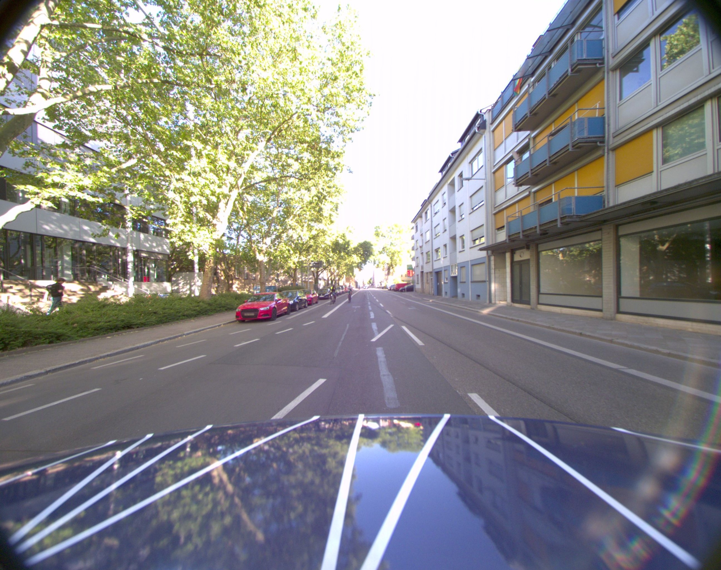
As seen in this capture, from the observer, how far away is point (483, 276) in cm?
1874

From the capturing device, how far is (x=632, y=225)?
27.1 feet

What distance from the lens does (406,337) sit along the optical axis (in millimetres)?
7997

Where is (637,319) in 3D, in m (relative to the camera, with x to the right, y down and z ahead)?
(8.89, 1.02, 8.18)

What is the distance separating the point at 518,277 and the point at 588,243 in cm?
482

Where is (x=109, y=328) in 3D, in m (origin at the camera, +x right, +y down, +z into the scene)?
(-8.61, 1.39, 8.62)

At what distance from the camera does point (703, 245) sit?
12.6 meters

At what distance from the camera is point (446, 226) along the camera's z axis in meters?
27.2

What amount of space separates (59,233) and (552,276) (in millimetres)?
31503

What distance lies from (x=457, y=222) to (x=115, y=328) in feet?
78.6

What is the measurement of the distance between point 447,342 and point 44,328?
11304 millimetres

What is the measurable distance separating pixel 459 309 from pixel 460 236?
27.9ft

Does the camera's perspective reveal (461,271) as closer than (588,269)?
No

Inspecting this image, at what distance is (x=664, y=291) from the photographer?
1272cm

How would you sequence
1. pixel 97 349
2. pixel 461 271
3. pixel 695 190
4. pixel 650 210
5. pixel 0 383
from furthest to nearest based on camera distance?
pixel 461 271
pixel 97 349
pixel 650 210
pixel 695 190
pixel 0 383

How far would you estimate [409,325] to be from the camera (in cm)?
1049

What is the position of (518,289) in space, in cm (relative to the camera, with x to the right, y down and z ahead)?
(897, 10, 1451)

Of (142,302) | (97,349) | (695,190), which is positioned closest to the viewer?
(695,190)

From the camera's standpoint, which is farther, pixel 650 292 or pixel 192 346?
pixel 650 292

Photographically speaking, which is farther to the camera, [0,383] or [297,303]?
[297,303]

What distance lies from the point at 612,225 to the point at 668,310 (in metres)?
3.08

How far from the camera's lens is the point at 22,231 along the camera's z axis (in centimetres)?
1589

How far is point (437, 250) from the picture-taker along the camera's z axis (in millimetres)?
31689
